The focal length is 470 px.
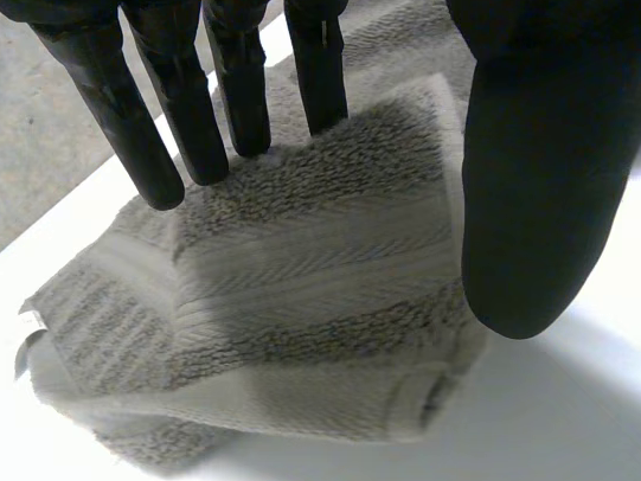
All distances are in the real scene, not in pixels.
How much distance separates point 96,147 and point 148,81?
4.89 inches

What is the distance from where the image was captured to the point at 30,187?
2.149 ft

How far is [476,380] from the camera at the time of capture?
29.3 cm

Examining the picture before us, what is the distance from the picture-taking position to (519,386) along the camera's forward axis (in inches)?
11.07

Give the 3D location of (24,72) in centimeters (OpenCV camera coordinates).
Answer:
(-39.1, -22.1, 61.8)

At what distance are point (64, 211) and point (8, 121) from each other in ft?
0.447

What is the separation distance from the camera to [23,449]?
1.237ft

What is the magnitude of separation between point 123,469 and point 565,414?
0.304 metres

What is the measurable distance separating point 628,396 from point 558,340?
0.048 metres

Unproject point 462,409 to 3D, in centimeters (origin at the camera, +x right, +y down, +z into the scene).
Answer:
(8.8, 10.5, 28.4)

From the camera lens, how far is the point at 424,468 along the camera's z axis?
0.268 m

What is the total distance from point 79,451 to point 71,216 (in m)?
0.358

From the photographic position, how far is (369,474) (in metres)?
0.276

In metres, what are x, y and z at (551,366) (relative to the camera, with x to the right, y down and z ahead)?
(0.143, 0.078, 0.283)

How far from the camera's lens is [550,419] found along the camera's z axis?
0.263 meters

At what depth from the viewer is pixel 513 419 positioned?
270 millimetres

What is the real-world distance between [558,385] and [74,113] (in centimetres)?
67.7

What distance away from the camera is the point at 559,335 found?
294mm
